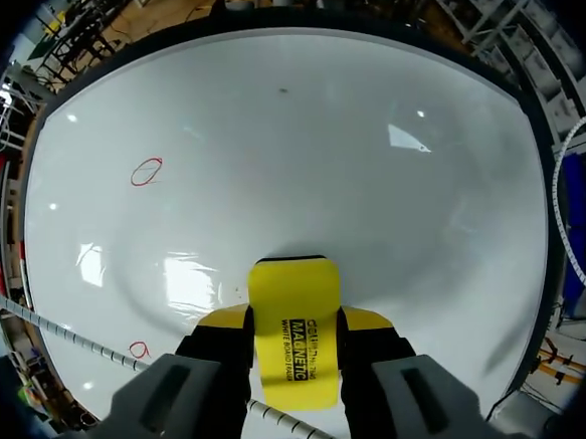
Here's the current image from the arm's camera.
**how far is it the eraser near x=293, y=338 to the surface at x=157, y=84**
approximately 23.6 centimetres

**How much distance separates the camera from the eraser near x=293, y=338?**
approximately 9.1 centimetres

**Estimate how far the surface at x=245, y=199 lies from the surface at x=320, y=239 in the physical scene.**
approximately 5.5 centimetres

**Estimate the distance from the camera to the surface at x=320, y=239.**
approximately 13.6 centimetres

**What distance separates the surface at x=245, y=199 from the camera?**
approximately 13.7 centimetres

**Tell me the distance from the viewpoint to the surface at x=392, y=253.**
approximately 13.5 centimetres

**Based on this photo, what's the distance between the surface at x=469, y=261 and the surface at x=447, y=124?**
approximately 12.5 centimetres

